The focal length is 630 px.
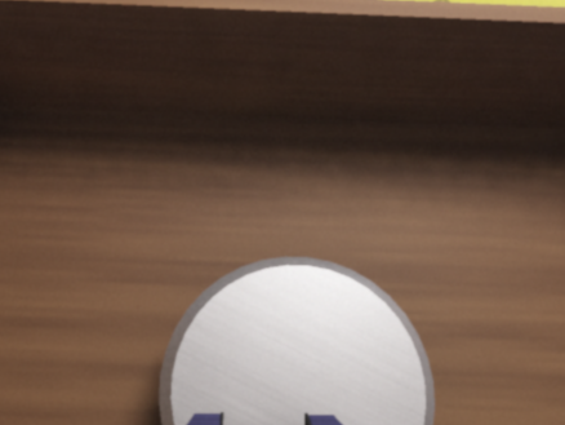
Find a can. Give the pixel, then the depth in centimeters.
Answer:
(289,368), 19.0 centimeters

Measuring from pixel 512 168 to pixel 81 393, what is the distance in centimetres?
18.6

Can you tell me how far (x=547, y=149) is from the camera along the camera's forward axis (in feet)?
0.859

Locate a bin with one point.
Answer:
[198, 168]

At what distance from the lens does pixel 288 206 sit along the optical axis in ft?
0.801

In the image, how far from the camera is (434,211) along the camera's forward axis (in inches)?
9.80

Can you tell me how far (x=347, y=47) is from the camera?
0.209 m

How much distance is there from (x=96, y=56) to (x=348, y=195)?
0.107 m

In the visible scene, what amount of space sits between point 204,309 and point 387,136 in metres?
0.110

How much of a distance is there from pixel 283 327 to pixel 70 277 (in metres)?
0.087

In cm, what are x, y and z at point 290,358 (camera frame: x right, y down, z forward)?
(0.3, 4.5, 19.1)

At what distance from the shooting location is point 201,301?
196 millimetres

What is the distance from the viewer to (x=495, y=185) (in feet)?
0.836

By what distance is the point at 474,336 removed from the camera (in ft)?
0.770

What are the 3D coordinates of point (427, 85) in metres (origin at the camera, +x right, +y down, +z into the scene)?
(0.052, -0.045, 0.232)

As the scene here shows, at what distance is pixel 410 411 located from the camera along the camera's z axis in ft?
0.623
